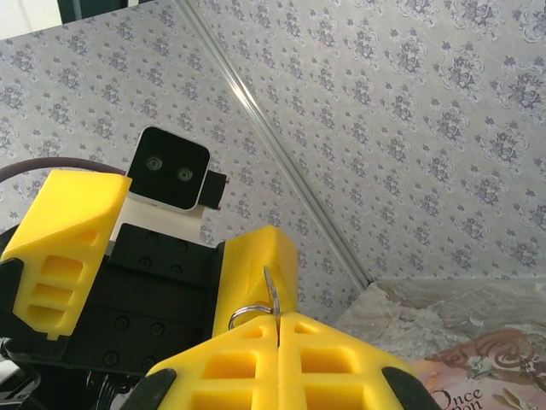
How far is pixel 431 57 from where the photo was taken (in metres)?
0.519

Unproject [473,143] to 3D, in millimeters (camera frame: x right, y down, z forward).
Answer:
(325, -100, 539)

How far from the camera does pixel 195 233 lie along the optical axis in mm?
194

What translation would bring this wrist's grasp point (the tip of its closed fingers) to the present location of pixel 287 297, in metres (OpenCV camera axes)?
(0.004, -0.003, 0.023)

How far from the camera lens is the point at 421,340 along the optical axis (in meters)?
0.584

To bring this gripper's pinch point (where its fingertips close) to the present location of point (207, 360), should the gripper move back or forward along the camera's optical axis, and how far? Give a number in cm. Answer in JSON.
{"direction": "back", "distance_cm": 2.4}

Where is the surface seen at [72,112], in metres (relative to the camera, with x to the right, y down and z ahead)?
(-0.437, -0.202, 0.717)

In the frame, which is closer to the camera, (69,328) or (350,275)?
(69,328)

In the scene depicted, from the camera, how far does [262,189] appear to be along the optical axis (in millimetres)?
881

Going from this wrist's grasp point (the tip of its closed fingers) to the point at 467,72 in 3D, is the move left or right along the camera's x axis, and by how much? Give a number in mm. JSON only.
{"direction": "right", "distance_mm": 287}

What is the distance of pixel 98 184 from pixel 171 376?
2.64 inches

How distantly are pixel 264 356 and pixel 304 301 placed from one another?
83.3cm

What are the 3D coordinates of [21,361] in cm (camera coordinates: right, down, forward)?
(-9.5, 5.9, 12.5)

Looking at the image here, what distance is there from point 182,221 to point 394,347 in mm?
555

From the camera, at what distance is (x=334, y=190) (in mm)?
861

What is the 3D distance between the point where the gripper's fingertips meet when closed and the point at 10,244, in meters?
0.082

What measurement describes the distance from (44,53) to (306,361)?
894mm

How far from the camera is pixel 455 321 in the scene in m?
0.576

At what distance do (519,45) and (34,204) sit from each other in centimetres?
55.4

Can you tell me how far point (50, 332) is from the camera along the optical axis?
116 mm

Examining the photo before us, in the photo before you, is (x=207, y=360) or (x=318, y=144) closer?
(x=207, y=360)

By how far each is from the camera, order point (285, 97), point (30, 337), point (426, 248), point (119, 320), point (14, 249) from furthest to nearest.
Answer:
point (285, 97)
point (426, 248)
point (119, 320)
point (30, 337)
point (14, 249)

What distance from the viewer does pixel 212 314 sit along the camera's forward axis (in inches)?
6.32

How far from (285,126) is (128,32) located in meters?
0.445

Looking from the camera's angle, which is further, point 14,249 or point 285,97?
point 285,97

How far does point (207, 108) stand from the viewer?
2.802 ft

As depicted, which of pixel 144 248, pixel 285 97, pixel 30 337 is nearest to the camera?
pixel 30 337
